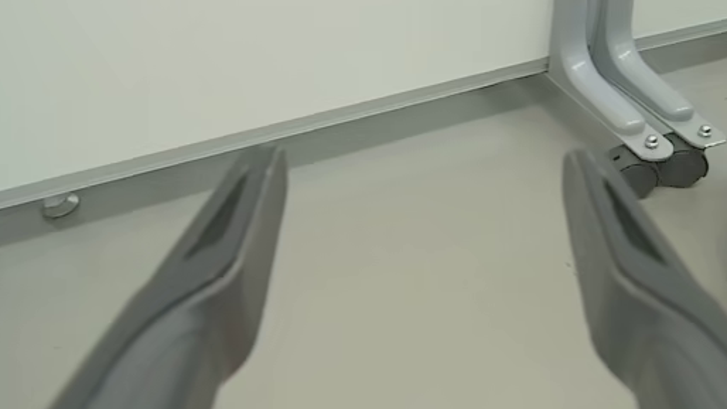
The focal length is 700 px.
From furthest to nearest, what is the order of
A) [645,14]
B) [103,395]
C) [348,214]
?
1. [645,14]
2. [348,214]
3. [103,395]

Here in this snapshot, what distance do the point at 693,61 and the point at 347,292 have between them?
23.89 inches

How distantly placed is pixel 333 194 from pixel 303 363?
0.706 ft

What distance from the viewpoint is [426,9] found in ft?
2.35

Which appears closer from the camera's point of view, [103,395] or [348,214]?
[103,395]

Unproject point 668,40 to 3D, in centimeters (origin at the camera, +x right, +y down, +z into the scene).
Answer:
(40.1, -21.5, 86.6)

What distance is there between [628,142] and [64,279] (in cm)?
58.7

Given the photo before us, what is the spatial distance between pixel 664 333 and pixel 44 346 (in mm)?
654

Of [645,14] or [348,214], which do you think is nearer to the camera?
[348,214]

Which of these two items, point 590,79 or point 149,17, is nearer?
point 149,17

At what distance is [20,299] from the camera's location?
681 mm

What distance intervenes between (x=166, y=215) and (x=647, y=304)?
0.71 m

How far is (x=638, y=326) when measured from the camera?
0.267ft

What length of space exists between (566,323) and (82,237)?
1.612 feet

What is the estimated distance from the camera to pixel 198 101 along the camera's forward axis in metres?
0.69

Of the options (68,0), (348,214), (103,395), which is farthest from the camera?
(348,214)

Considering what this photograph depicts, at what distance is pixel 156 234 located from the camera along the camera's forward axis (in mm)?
733

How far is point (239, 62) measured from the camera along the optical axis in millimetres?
680

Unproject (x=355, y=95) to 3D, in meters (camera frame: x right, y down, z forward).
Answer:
(-0.008, -0.121, 0.754)

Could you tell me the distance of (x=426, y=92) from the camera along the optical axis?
2.584 feet

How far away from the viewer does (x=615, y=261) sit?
0.09 m

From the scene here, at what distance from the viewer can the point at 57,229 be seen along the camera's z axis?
746 mm

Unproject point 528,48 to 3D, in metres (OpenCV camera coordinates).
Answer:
(0.198, -0.187, 0.802)
